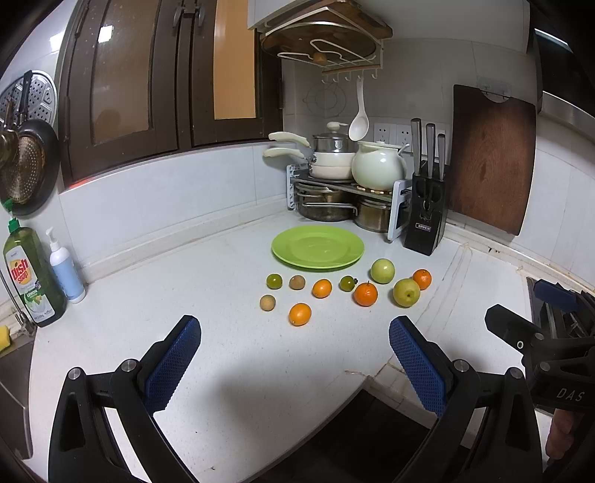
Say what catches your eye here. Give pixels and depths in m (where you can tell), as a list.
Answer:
- green plate (318,246): 0.570 m
- wooden cutting board (490,159)
- pot rack (400,209): 0.574 m
- pump bottle (67,273)
- black knife block (426,222): 0.506 m

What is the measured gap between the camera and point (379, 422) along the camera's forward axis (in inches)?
8.41

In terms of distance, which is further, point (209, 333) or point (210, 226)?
point (210, 226)

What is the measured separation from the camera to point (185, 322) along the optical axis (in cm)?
9.6

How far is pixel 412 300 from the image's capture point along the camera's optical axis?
0.35m

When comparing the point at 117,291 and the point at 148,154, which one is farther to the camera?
the point at 148,154

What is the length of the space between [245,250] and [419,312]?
42.1cm

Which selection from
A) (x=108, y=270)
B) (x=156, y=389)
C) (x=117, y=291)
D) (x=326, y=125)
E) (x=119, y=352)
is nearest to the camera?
(x=156, y=389)

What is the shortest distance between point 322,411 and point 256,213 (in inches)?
25.17

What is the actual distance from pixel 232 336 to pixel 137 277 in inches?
12.84

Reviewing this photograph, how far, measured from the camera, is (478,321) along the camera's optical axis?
0.31 meters

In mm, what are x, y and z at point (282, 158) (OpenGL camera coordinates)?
(-44, 328, -759)

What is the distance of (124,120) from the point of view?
1.383 ft

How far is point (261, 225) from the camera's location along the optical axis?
0.71 metres

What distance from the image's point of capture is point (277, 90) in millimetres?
699

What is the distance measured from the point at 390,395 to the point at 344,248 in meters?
0.37

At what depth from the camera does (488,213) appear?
0.47 meters

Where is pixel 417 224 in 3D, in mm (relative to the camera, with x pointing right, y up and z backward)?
(315, 69, -523)
